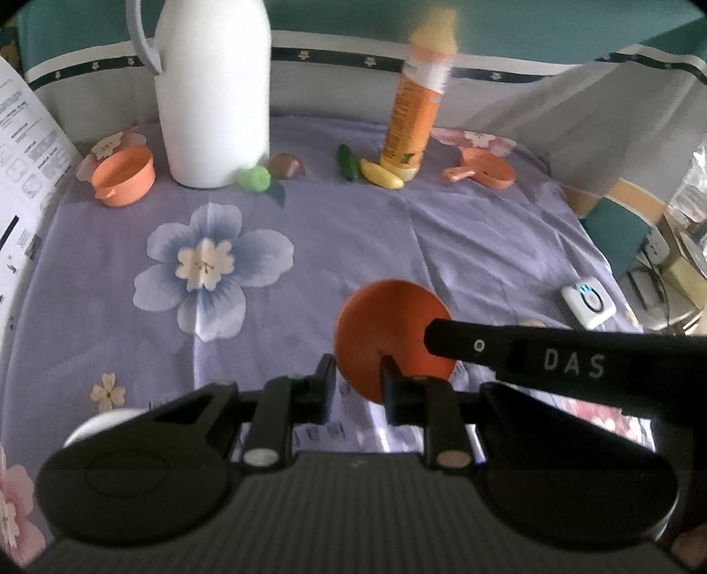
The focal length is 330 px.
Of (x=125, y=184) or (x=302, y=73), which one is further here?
(x=302, y=73)

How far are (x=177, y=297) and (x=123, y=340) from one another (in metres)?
0.07

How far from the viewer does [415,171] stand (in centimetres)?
43.0

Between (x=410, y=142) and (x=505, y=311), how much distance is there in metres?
0.23

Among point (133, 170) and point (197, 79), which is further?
point (133, 170)

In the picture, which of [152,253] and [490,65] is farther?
[490,65]

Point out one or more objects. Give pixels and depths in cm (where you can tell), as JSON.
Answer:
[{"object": "cucumber", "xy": [347, 160], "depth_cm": 42.6}, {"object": "banana", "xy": [379, 175], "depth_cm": 41.2}, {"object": "plate", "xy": [389, 331], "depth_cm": 15.6}, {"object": "orange pan", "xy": [486, 168], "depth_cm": 48.8}, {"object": "small orange bowl", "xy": [123, 176]}]

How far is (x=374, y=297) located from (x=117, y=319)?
26.0cm

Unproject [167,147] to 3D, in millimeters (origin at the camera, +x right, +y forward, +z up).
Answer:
(-238, 340, 171)

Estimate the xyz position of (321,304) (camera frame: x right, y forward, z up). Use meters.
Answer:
(-0.031, 0.302, -0.021)

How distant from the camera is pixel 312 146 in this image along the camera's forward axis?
44.7 cm

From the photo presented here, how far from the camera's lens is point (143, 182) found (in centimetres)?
33.9

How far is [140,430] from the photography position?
0.06m

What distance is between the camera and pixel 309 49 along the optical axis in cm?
36.7

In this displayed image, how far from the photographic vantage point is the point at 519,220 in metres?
0.42

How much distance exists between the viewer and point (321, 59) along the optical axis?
1.244 ft

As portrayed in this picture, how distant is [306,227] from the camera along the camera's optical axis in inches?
14.00

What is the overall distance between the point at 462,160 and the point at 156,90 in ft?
1.45
